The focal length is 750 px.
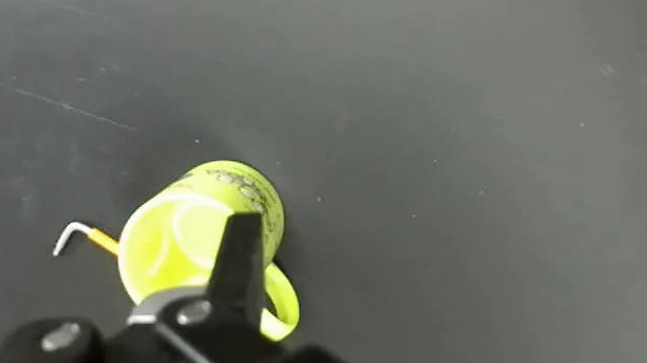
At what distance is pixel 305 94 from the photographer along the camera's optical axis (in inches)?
20.19

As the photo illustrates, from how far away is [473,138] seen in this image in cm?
51.0

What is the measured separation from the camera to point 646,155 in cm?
50.1

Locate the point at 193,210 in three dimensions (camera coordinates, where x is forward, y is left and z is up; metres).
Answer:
(0.446, 0.076, -0.017)

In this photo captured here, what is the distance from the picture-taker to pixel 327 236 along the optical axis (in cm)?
53.8

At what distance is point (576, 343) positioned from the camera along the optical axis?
1.772ft

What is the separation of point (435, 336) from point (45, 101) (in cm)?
32.6

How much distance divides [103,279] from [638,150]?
0.389 metres

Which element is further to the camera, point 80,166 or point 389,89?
point 80,166

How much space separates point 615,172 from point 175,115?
0.995 ft

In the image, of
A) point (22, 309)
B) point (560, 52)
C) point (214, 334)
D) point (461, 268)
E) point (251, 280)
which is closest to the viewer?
point (214, 334)

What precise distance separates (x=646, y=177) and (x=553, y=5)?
13.3 centimetres

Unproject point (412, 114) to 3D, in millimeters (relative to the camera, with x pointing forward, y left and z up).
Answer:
(510, -60, 46)

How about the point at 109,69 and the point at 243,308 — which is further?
the point at 109,69

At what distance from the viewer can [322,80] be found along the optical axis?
1.671 feet

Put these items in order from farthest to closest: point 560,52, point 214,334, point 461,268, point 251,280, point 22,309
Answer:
1. point 22,309
2. point 461,268
3. point 560,52
4. point 251,280
5. point 214,334

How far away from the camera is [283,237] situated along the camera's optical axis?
1.775 feet

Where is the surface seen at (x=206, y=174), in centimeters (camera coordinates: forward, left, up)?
(48.4, 7.5, 0.4)

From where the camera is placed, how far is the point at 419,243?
1.748 feet

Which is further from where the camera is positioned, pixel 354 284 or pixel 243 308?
pixel 354 284

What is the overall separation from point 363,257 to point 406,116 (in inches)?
4.21

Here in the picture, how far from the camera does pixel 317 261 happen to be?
54.4 cm

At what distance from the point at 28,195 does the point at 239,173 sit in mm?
165
